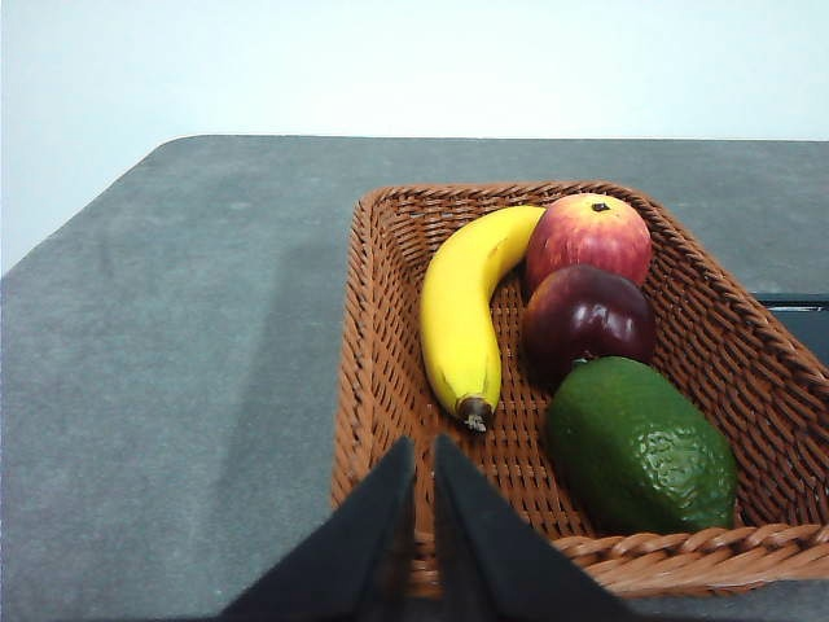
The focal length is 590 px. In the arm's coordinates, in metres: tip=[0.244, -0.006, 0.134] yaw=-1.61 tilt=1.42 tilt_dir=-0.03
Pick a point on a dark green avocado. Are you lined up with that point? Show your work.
Dark green avocado: pixel (641, 447)
Spot straight below the gripper: below the picture
Gap right in the picture ≈ 0.076 m
Gap up in the picture ≈ 0.068 m
Picture right, in the arm's axes = (cos(yaw), sin(yaw)) = (cos(-1.61), sin(-1.61)) = (-0.039, -0.999)
Picture up, in the arm's axes = (-sin(yaw), cos(yaw)) = (0.999, -0.039)
Move = gap right * picture right + gap up * picture up = 0.076 * (-0.039, -0.999) + 0.068 * (0.999, -0.039) = (0.065, -0.079) m
Goal = tip + move = (0.244, -0.006) + (0.065, -0.079) = (0.309, -0.085) m
Distance to move = sqrt(0.065^2 + (-0.079)^2) = 0.102 m
Lined up (within 0.02 m)? 0.102 >= 0.02, so no
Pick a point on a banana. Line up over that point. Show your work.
Banana: pixel (465, 312)
Spot straight below the gripper: below the picture
Gap right in the picture ≈ 0.018 m
Gap up in the picture ≈ 0.168 m
Picture right, in the arm's axes = (cos(yaw), sin(yaw)) = (cos(-1.61), sin(-1.61)) = (-0.039, -0.999)
Picture up, in the arm's axes = (-sin(yaw), cos(yaw)) = (0.999, -0.039)
Move = gap right * picture right + gap up * picture up = 0.018 * (-0.039, -0.999) + 0.168 * (0.999, -0.039) = (0.167, -0.025) m
Goal = tip + move = (0.244, -0.006) + (0.167, -0.025) = (0.411, -0.031) m
Distance to move = sqrt(0.167^2 + (-0.025)^2) = 0.169 m
Already lined up (within 0.02 m)? 0.169 >= 0.02, so no
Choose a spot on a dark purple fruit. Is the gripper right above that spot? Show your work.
Dark purple fruit: pixel (586, 318)
Spot straight below the gripper: below the picture
Gap right in the picture ≈ 0.074 m
Gap up in the picture ≈ 0.147 m
Picture right, in the arm's axes = (cos(yaw), sin(yaw)) = (cos(-1.61), sin(-1.61)) = (-0.039, -0.999)
Picture up, in the arm's axes = (-sin(yaw), cos(yaw)) = (0.999, -0.039)
Move = gap right * picture right + gap up * picture up = 0.074 * (-0.039, -0.999) + 0.147 * (0.999, -0.039) = (0.144, -0.080) m
Goal = tip + move = (0.244, -0.006) + (0.144, -0.080) = (0.388, -0.086) m
Distance to move = sqrt(0.144^2 + (-0.080)^2) = 0.165 m
Lined up (within 0.02 m)? 0.165 >= 0.02, so no
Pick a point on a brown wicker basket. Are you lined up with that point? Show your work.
Brown wicker basket: pixel (377, 325)
Spot straight below the gripper: below the picture
Gap right in the picture ≈ -0.023 m
Gap up in the picture ≈ 0.139 m
Picture right, in the arm's axes = (cos(yaw), sin(yaw)) = (cos(-1.61), sin(-1.61)) = (-0.039, -0.999)
Picture up, in the arm's axes = (-sin(yaw), cos(yaw)) = (0.999, -0.039)
Move = gap right * picture right + gap up * picture up = -0.023 * (-0.039, -0.999) + 0.139 * (0.999, -0.039) = (0.140, 0.018) m
Goal = tip + move = (0.244, -0.006) + (0.140, 0.018) = (0.384, 0.012) m
Distance to move = sqrt(0.140^2 + 0.018^2) = 0.141 m
Lined up (within 0.02 m)? 0.141 >= 0.02, so no
